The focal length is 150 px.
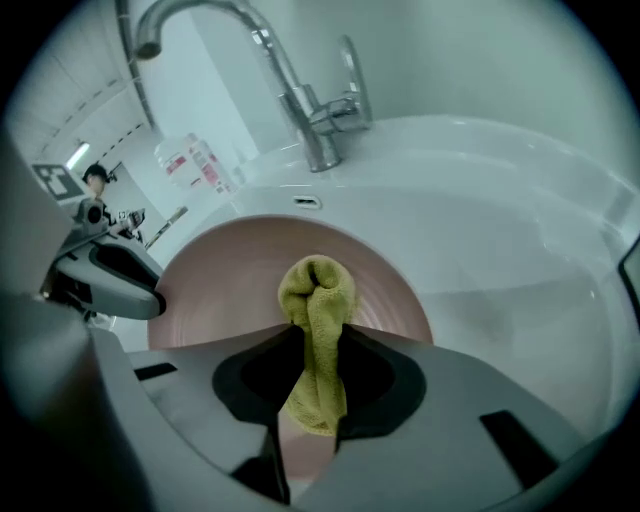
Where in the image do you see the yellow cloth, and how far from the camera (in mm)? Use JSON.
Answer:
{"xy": [317, 286], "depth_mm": 92}

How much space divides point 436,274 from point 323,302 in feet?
0.377

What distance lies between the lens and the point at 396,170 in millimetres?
131

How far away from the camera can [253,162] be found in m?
0.363

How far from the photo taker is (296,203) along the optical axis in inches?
8.20

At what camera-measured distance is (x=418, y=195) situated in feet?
0.335

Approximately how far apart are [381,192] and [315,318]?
11.4 centimetres

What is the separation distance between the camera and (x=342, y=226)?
0.567 feet

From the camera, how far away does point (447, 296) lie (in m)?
0.122

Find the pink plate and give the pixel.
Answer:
[219, 276]

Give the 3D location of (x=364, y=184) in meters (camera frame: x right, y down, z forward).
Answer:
(0.041, -0.065, 0.133)

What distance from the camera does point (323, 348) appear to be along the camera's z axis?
8.0cm

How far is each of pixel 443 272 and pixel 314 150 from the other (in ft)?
0.661

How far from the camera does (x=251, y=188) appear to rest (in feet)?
0.922

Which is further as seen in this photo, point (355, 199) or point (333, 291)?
point (355, 199)

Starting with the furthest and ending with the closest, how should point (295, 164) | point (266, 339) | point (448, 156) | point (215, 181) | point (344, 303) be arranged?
point (215, 181) > point (295, 164) > point (448, 156) > point (344, 303) > point (266, 339)

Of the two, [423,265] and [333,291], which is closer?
[333,291]

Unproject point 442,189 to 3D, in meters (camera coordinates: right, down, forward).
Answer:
(0.095, -0.050, 0.093)

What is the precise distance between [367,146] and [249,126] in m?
0.340
